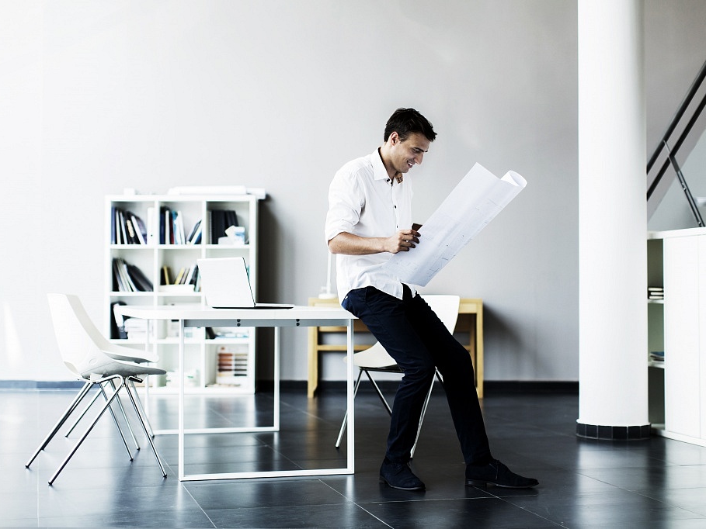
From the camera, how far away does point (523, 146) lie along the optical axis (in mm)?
7757

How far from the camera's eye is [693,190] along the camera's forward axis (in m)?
5.90

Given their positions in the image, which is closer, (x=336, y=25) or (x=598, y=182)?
(x=598, y=182)

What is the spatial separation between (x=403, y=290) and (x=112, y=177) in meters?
4.71

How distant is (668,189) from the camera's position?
6323mm

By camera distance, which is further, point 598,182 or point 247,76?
point 247,76

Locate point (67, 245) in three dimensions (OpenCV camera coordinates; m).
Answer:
(-2.57, -0.17, 7.55)

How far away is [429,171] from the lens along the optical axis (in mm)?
7686

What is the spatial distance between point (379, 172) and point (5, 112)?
5.29m

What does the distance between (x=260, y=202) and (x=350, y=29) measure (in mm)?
1807

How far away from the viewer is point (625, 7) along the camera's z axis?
4.89m

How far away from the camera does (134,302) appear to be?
7.54 metres

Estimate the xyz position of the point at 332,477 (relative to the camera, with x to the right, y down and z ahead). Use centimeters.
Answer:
(-9, 97, 378)

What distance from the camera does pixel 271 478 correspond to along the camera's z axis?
3753 mm

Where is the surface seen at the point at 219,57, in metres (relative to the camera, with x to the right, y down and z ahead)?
(-1.22, -1.89, 7.63)

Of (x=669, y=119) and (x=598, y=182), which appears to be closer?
(x=598, y=182)

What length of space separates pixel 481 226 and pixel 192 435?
2.45 meters

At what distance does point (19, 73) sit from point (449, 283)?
4379 mm

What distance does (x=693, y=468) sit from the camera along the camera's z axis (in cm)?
404

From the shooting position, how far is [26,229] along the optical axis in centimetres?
766

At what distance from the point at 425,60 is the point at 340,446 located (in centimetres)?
432
